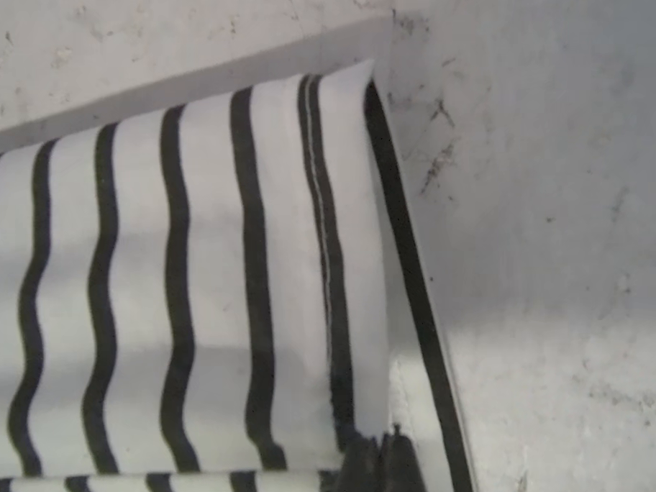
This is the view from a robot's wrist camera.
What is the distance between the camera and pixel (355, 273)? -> Approx. 114 millimetres
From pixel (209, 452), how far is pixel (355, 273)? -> Approx. 60 millimetres
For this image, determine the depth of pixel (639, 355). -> Approx. 118 millimetres
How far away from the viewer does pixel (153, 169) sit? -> Approx. 126 millimetres
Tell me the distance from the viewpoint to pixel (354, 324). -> Approx. 116 millimetres
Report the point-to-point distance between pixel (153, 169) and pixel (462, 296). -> Approx. 85 millimetres
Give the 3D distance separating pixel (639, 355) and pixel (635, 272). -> Approx. 20 millimetres
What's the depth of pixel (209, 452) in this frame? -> Approx. 134 millimetres
